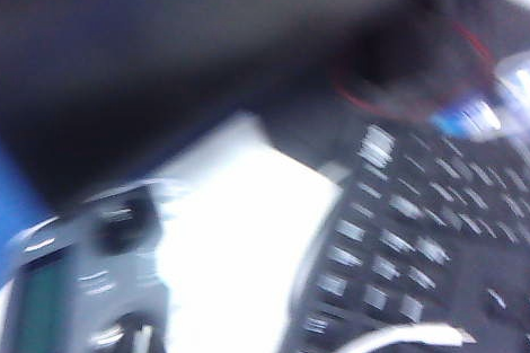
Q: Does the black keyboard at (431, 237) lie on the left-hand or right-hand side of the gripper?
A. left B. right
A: B
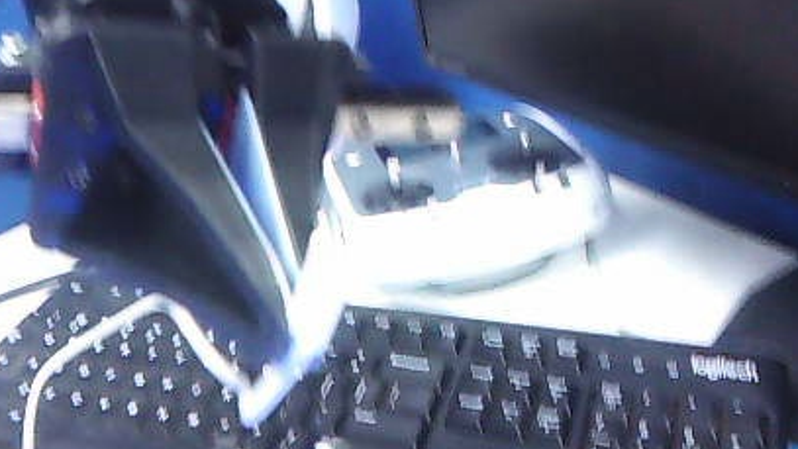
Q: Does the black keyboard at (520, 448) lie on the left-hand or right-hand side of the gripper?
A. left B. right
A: B
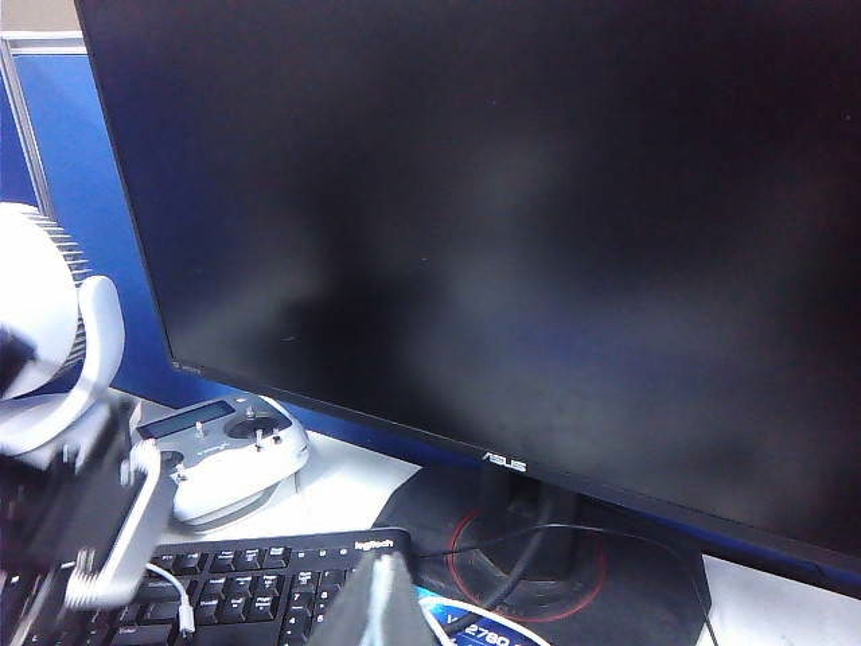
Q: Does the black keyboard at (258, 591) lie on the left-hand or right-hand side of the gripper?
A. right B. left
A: B
